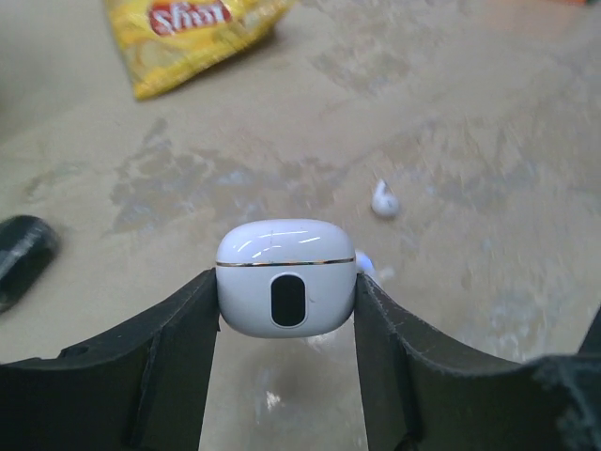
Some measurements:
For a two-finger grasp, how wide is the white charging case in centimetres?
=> 5.0
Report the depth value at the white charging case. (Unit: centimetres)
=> 12.9
